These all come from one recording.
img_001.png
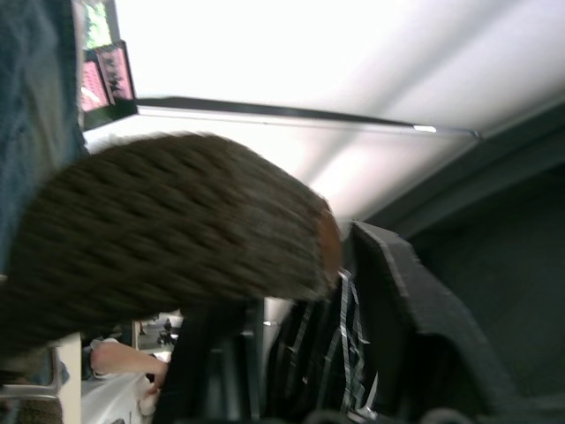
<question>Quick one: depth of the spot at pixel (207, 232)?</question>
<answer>Roughly 6 cm.</answer>
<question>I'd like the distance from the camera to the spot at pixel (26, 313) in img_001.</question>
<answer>Roughly 7 cm.</answer>
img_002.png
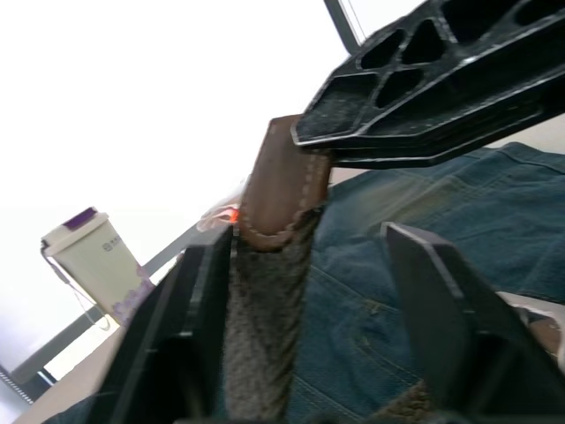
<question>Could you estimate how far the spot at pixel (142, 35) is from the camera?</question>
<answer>Roughly 85 cm.</answer>
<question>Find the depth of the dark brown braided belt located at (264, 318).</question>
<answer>Roughly 10 cm.</answer>
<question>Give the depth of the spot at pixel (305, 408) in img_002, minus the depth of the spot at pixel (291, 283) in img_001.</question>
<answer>16 cm.</answer>
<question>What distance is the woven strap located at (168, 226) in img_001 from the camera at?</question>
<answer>Roughly 6 cm.</answer>
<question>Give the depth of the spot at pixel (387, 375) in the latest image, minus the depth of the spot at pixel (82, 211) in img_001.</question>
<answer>15 cm.</answer>
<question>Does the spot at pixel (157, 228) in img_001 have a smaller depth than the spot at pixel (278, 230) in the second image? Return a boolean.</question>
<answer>True</answer>
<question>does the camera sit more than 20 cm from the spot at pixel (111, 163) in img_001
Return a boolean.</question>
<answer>False</answer>
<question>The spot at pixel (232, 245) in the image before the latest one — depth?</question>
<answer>Roughly 6 cm.</answer>
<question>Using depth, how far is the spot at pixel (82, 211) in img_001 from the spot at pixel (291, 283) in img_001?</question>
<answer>Roughly 4 cm.</answer>
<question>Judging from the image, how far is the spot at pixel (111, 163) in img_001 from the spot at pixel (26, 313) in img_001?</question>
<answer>Roughly 3 cm.</answer>
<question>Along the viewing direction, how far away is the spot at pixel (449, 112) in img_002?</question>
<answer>Roughly 7 cm.</answer>
